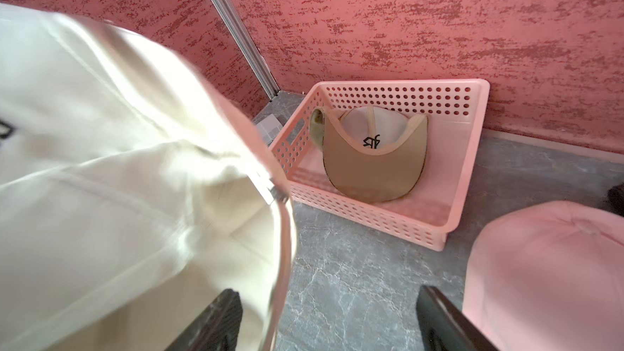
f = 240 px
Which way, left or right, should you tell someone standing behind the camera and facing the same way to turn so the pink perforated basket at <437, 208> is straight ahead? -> right
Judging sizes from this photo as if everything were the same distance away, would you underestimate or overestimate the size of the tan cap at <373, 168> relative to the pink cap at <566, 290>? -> underestimate
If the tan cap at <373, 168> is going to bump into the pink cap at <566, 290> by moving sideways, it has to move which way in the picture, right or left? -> right
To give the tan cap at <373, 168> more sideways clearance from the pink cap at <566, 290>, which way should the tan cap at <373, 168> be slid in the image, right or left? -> left
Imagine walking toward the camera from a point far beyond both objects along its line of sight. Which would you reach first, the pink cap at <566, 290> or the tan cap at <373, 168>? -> the tan cap
